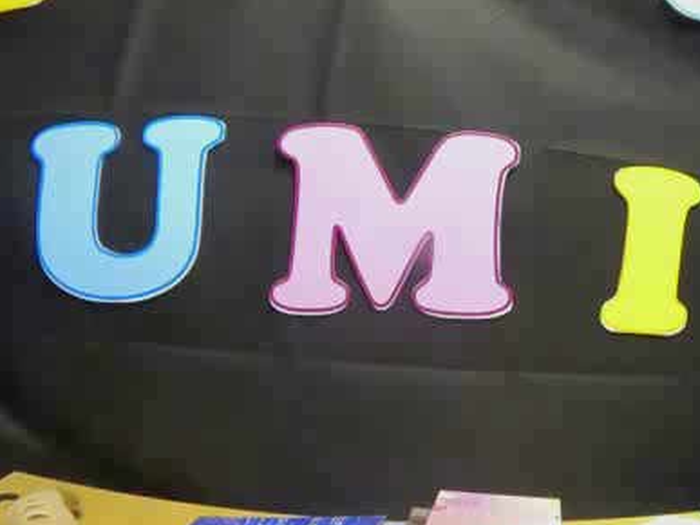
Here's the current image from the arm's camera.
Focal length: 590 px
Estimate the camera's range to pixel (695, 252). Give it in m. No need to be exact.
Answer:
Depth: 0.85 metres.
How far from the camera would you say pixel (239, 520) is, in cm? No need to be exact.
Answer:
It's 67 centimetres away.
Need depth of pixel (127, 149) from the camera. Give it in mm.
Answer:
I'd say 902 millimetres.
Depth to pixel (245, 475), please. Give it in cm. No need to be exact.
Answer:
Close to 89 centimetres.
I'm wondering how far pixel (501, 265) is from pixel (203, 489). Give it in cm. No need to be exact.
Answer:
Best guess: 64 centimetres.
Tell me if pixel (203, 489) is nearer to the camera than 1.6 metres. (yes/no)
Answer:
Yes
